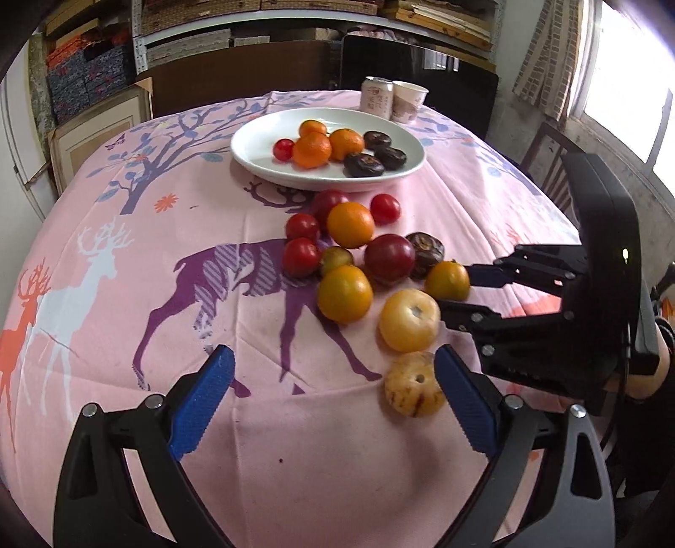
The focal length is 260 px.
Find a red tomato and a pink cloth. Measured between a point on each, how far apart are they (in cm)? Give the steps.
Red tomato: at (385, 208), depth ~ 23.7 cm
Pink cloth: at (163, 225), depth ~ 22.7 cm
Difference across the image ~ 22.9 cm
Depth difference = 23.7 - 22.7 = 1.0 cm
Total distance = sqrt(difference across the image**2 + depth difference**2) = sqrt(22.9**2 + 1.0**2) = 22.9 cm
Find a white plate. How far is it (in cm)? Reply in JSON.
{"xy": [254, 139], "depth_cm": 31.5}
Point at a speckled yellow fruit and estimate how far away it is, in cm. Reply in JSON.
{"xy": [413, 393], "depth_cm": 12.5}
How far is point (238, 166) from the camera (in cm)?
29.9
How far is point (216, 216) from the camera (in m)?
0.237
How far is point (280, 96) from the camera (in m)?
0.512
